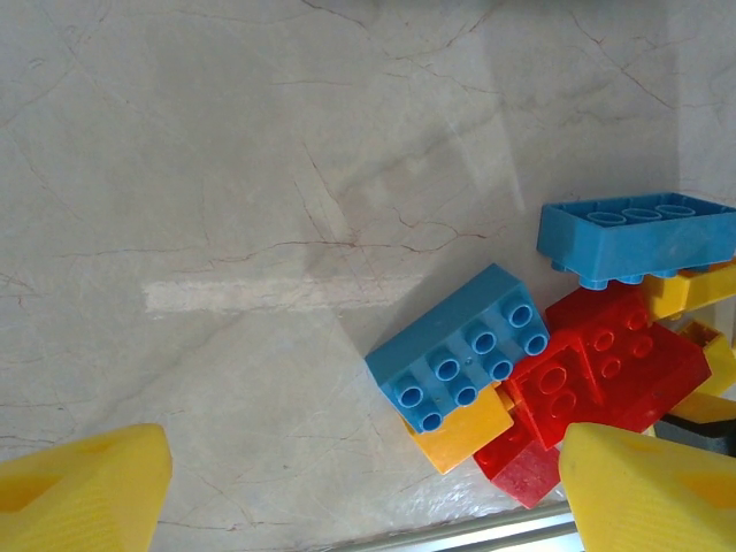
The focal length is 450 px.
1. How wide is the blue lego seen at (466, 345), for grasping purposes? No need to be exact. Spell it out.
Four centimetres
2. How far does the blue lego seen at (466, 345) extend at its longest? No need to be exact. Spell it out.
Six centimetres
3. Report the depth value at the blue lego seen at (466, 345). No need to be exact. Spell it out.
Sixteen centimetres
